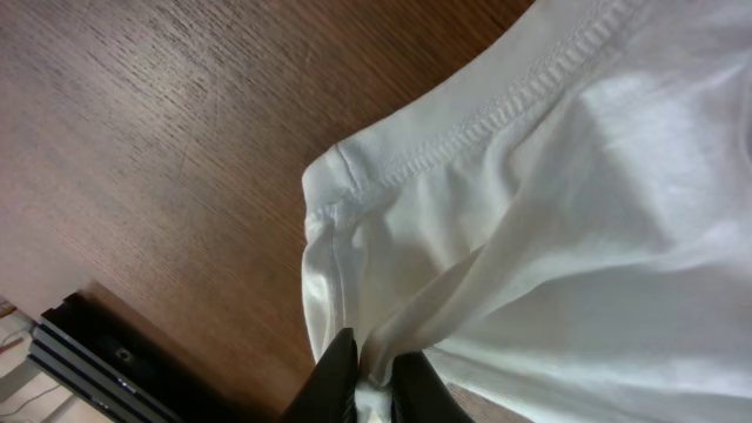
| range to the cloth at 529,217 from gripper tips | 70 millimeters |
